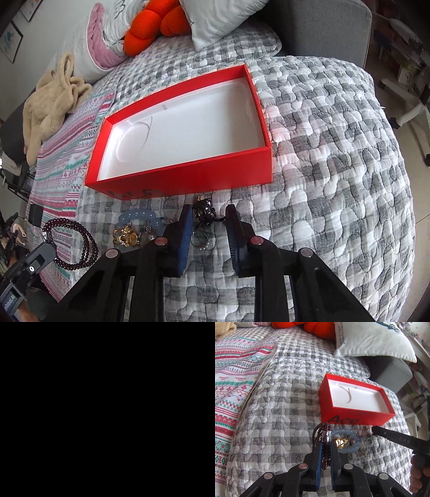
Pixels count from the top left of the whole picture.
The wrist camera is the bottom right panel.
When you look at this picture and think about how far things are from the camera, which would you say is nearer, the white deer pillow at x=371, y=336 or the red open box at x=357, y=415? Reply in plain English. In the comparison between the white deer pillow at x=371, y=336 and the red open box at x=357, y=415, the closer to the camera is the red open box.
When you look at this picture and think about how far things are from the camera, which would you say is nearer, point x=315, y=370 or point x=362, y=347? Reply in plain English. In the comparison between point x=315, y=370 and point x=362, y=347, the closer to the camera is point x=315, y=370.
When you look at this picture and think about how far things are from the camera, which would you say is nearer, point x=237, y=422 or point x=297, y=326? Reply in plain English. In the comparison between point x=237, y=422 and point x=297, y=326, the closer to the camera is point x=237, y=422.
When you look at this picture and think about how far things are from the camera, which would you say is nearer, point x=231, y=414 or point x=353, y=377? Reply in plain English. In the comparison between point x=231, y=414 and point x=353, y=377, the closer to the camera is point x=231, y=414.
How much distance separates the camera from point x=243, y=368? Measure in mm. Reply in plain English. Point x=243, y=368 has a depth from the camera of 297 mm.
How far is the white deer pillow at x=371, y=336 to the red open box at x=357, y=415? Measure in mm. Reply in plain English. The distance of the white deer pillow at x=371, y=336 from the red open box at x=357, y=415 is about 381 mm.
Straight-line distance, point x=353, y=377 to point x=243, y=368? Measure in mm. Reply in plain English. Point x=243, y=368 lies at a distance from point x=353, y=377 of about 389 mm.
